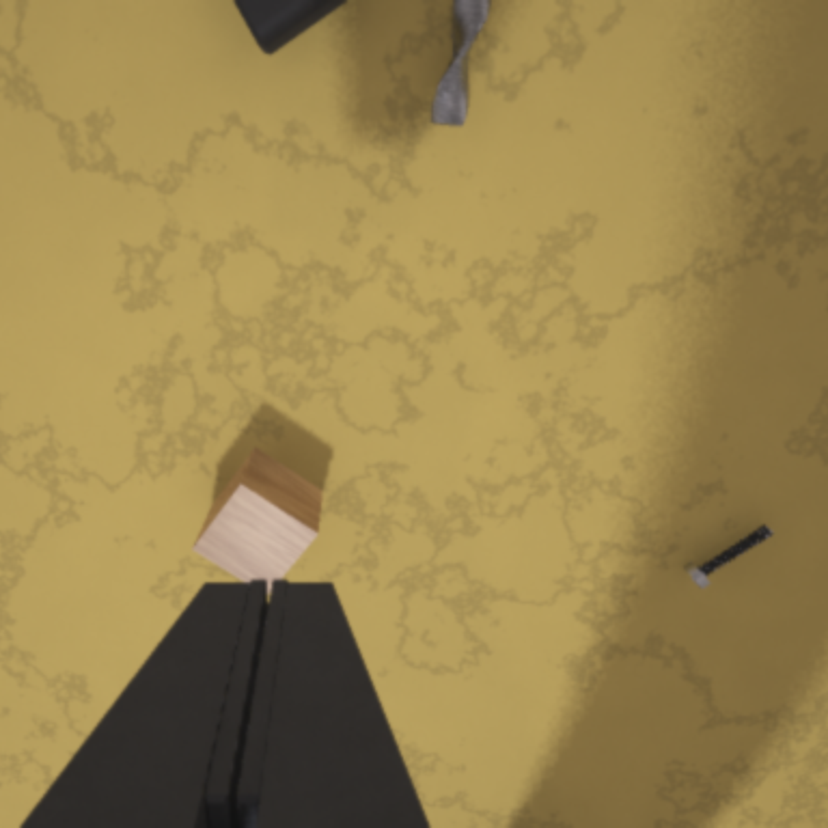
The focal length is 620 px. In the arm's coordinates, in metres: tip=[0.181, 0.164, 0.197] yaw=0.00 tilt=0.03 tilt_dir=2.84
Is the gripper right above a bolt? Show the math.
Bolt: at (727, 555)
Spot straight below the gripper: (319, 379)
Error right in the picture ≈ 0.149 m
Error up in the picture ≈ -0.063 m
Picture right, in the arm's axes = (cos(yaw), sin(yaw)) = (cos(0.00), sin(0.00)) = (1.000, 0.000)
Picture up, in the arm's axes = (-sin(yaw), cos(yaw)) = (0.000, 1.000)
Move = error right · picture right + error up · picture up = 0.149 · (1.000, 0.000) + (-0.063) · (0.000, 1.000) = (0.149, -0.063) m
New position = tip + move = (0.181, 0.164) + (0.149, -0.063) = (0.330, 0.101) m
Distance to move = √(0.149² + (-0.063)²) = 0.162 m
Lined up (within 0.02 m)? 0.162 ≥ 0.02, so no
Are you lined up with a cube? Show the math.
Cube: at (261, 520)
Spot straight below the gripper: (319, 379)
Error right in the picture ≈ -0.017 m
Error up in the picture ≈ -0.039 m
Picture right, in the arm's axes = (cos(yaw), sin(yaw)) = (cos(0.00), sin(0.00)) = (1.000, 0.000)
Picture up, in the arm's axes = (-sin(yaw), cos(yaw)) = (0.000, 1.000)
Move = error right · picture right + error up · picture up = -0.017 · (1.000, 0.000) + (-0.039) · (0.000, 1.000) = (-0.017, -0.039) m
New position = tip + move = (0.181, 0.164) + (-0.017, -0.039) = (0.164, 0.125) m
Distance to move = √((-0.017)² + (-0.039)²) = 0.043 m
Lined up (within 0.02 m)? 0.043 ≥ 0.02, so no
